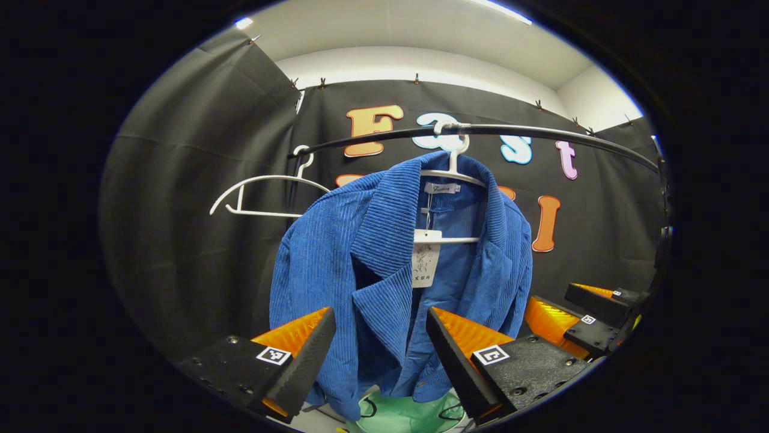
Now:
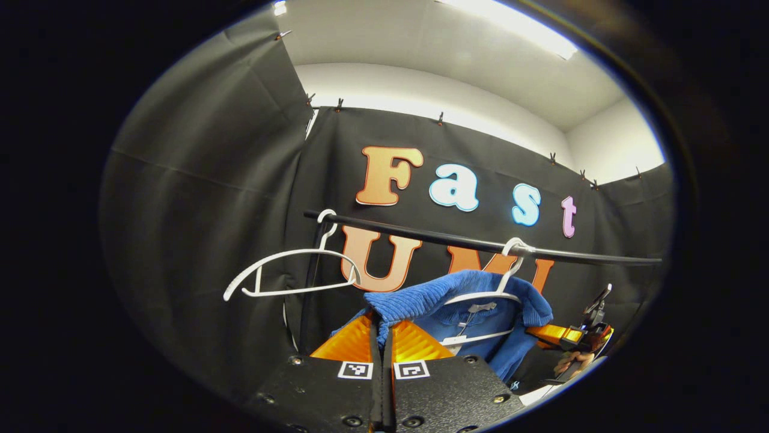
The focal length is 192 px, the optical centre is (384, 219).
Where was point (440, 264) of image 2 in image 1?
hidden
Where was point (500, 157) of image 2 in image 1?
[481, 104]
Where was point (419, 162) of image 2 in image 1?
[400, 115]
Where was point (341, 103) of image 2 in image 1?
[324, 81]
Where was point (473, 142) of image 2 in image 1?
[450, 94]
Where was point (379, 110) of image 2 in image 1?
[358, 80]
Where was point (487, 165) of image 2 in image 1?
[467, 111]
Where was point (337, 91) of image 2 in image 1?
[321, 73]
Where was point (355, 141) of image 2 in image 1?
[340, 108]
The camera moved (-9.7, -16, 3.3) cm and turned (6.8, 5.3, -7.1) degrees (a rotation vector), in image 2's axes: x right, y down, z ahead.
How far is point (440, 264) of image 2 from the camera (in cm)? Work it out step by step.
Same point in image 1: hidden, so can't triangulate
Depth ≈ 73.3 cm
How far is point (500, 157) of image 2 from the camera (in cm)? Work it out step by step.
Same point in image 1: (481, 104)
Lens distortion: too large to triangulate
Depth ≈ 80.7 cm
